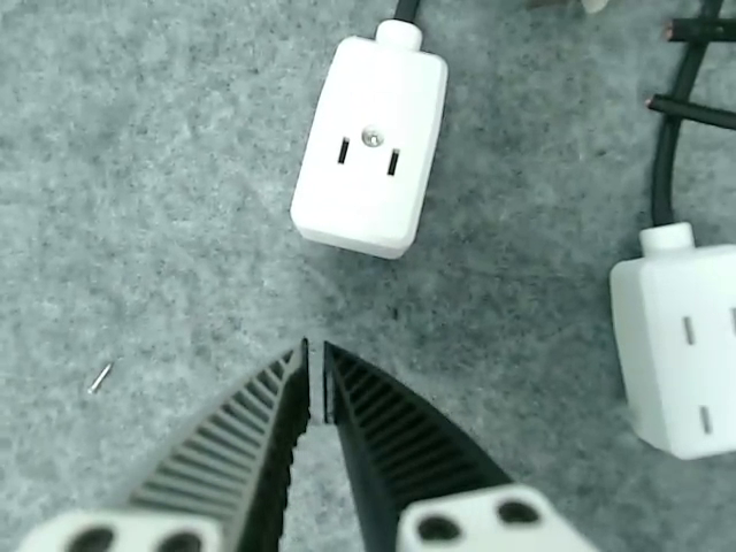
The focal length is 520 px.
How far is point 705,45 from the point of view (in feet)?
0.445

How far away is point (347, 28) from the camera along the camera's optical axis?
0.469 feet

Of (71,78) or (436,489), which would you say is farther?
(71,78)

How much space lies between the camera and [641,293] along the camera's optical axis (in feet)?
0.415

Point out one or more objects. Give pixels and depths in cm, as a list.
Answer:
- single socket (370,145): 12.3 cm

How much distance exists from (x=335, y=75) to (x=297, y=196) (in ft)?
0.101

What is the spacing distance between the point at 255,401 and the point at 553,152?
10.2cm

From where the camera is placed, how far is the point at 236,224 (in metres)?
0.145

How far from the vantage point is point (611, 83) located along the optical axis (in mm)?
141

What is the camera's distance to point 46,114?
0.145 m

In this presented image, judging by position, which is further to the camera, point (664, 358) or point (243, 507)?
point (664, 358)

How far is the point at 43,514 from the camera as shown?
14.8cm

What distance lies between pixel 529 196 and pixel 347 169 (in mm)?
54

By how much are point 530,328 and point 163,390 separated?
0.104 m

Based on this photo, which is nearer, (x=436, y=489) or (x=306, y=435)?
(x=436, y=489)

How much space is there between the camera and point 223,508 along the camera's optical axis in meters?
0.076

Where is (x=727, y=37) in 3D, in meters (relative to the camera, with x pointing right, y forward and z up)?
(0.092, 0.131, 0.061)

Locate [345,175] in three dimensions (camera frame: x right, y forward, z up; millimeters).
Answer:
(-5, 121, 24)
